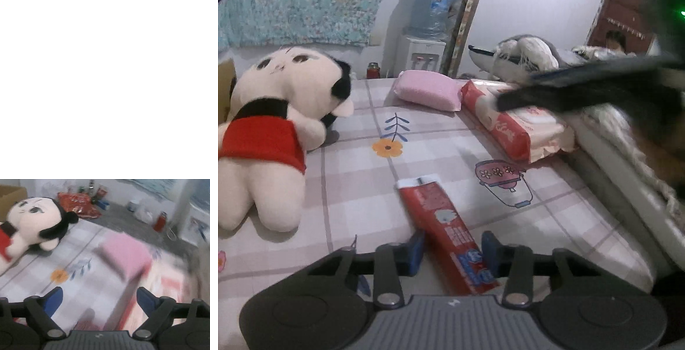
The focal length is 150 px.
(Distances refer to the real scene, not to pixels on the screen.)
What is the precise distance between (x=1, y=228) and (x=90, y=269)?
21.5 centimetres

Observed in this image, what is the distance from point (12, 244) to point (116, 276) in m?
0.221

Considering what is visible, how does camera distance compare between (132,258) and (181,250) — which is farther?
(181,250)

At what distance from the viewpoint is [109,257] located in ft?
1.070

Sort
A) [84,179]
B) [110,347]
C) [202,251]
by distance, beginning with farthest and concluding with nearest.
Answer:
1. [84,179]
2. [202,251]
3. [110,347]

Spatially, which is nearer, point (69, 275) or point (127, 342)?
point (127, 342)

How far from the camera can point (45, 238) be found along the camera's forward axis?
28.2 cm

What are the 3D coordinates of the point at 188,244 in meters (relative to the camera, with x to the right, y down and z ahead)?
(0.765, -0.178, 1.211)

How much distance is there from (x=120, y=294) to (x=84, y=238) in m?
0.181

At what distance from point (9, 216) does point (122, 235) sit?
271 mm

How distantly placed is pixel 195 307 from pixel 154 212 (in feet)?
4.799

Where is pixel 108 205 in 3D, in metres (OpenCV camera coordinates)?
(0.043, -0.569, 1.379)

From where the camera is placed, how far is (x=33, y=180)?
1068mm

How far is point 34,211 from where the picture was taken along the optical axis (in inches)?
10.65

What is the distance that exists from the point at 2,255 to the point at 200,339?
31.3 cm

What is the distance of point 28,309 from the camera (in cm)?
7.4

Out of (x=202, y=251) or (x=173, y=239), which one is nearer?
(x=202, y=251)

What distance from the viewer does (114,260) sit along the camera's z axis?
0.319 meters

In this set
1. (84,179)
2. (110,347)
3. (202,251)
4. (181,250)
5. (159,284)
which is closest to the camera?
(110,347)

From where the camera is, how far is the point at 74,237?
0.383 meters

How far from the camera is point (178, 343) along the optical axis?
52mm

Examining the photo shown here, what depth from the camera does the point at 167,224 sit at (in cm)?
135.7

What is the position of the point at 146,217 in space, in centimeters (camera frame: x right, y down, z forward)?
(39.2, -43.3, 131.5)
